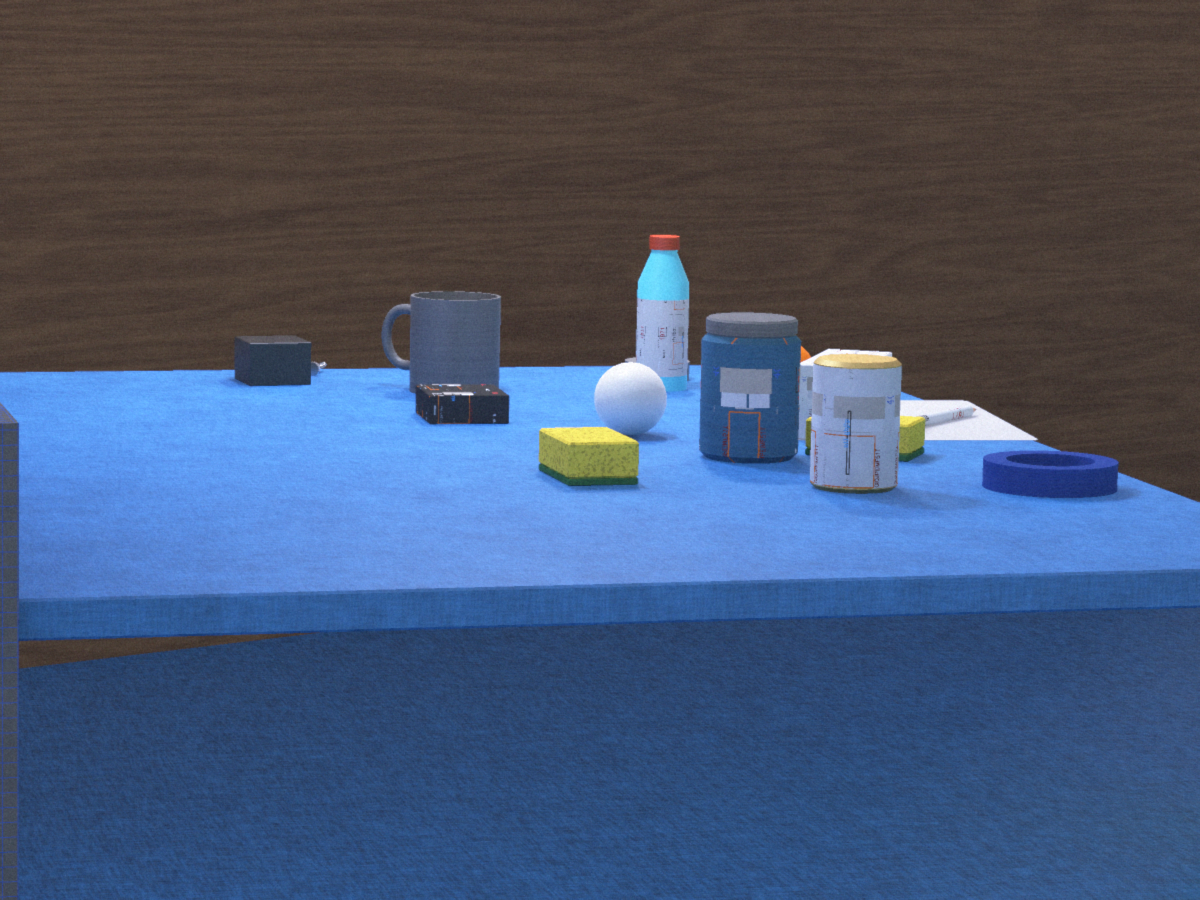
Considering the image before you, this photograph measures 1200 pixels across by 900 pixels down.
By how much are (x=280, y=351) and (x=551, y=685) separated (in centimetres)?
289.5

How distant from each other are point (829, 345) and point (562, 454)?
4629mm

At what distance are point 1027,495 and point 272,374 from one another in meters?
0.936

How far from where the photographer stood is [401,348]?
717.6cm

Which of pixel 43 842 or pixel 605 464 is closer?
pixel 605 464

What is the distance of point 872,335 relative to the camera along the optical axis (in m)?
7.915

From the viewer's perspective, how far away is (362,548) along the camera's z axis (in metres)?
2.898

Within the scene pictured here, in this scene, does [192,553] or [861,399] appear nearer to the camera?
[192,553]

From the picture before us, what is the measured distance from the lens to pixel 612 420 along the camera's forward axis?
353.1 cm

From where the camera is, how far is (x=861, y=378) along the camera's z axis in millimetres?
3208

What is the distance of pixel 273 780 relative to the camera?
592.9 cm

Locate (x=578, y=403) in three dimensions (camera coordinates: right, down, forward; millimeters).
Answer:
(-21, -45, 3777)

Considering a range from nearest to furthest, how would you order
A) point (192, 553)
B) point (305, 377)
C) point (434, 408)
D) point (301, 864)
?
point (192, 553) → point (434, 408) → point (305, 377) → point (301, 864)

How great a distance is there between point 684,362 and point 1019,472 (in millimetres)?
719

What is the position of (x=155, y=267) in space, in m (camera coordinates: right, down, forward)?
(-0.784, -0.322, 6.821)

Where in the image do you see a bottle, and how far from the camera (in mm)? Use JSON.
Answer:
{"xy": [664, 314], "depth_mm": 3873}

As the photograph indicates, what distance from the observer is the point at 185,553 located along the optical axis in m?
2.859

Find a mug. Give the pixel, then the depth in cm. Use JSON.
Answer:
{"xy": [449, 338], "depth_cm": 379.6}

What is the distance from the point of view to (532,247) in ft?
24.078
